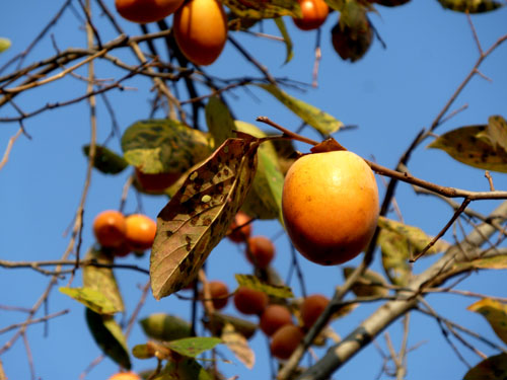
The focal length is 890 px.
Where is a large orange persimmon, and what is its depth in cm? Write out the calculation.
Position in the image: (330, 206)
Edge pixels: (330, 264), (331, 152)
Span in the image = √((331 − 330)² + (264 − 152)²) = 112 px
Real span ≈ 6.8 cm
Distance from the camera = focal length × real span ÷ span in the image = 890 × 6.8 ÷ 112 = 54.0 cm
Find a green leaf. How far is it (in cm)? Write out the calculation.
Position in the image: (201, 214)
Edge pixels: (154, 295), (249, 137)
Span in the image = √((249 − 154)² + (295 − 137)²) = 184 px
Real span ≈ 11.6 cm
Distance from the camera = focal length × real span ÷ span in the image = 890 × 11.6 ÷ 184 = 56.1 cm
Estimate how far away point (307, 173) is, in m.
0.54
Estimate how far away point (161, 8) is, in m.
0.73
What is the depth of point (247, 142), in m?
0.56
